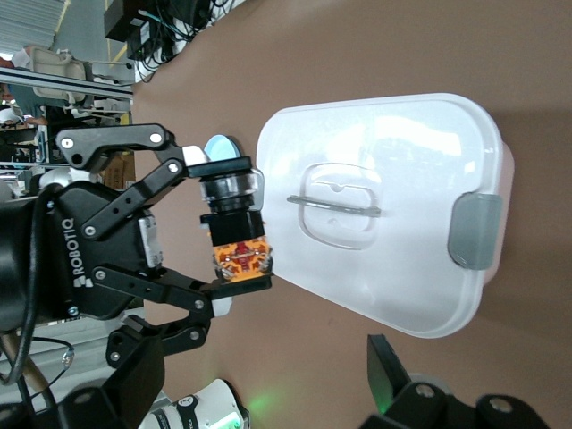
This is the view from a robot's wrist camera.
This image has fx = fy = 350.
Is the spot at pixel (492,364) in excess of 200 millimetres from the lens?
yes

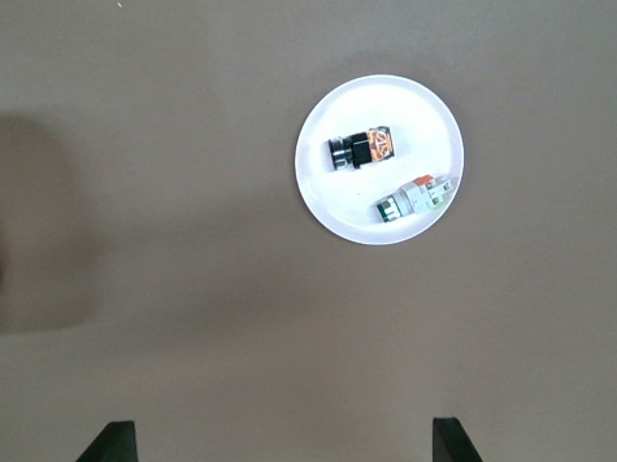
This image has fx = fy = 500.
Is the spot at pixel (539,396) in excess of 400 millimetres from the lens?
yes

